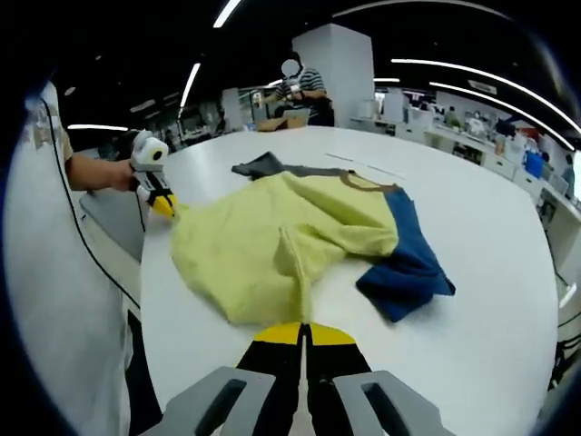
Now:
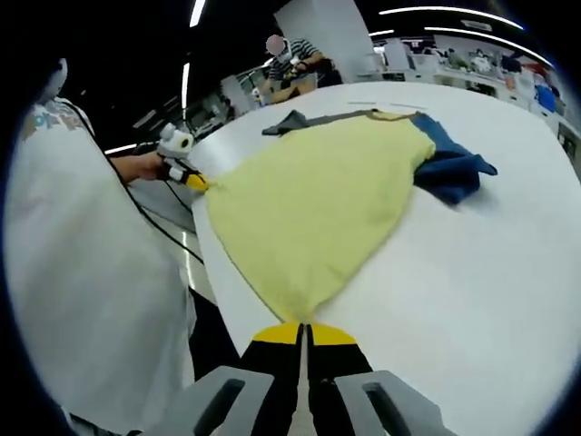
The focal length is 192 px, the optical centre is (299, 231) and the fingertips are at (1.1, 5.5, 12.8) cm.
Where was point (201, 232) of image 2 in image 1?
[148, 273]
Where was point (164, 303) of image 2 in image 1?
[103, 333]
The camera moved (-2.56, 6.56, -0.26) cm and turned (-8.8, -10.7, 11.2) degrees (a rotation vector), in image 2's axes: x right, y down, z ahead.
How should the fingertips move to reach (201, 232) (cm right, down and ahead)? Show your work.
Match in image 1: (148, 273)
Lens distortion: too large to triangulate
Estimated depth ≈ 27.1 cm
Right of the camera ≈ -15.2 cm
Down from the camera ≈ 0.2 cm
From the fingertips = (right, down, depth) - fingertips = (-15.2, 0.2, 27.1) - (1.1, 5.5, 12.8) = (-16.3, -5.3, 14.3) cm
Is that point where the fingertips would close? no
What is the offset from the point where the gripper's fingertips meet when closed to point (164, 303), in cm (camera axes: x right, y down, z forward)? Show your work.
Match in image 1: (103, 333)
Lens distortion: too large to triangulate
Estimated depth ≈ 19.0 cm
Right of the camera ≈ -17.3 cm
Down from the camera ≈ 9.3 cm
From the fingertips = (right, down, depth) - fingertips = (-17.3, 9.3, 19.0) - (1.1, 5.5, 12.8) = (-18.4, 3.8, 6.2) cm
Is that point where the fingertips would close? no
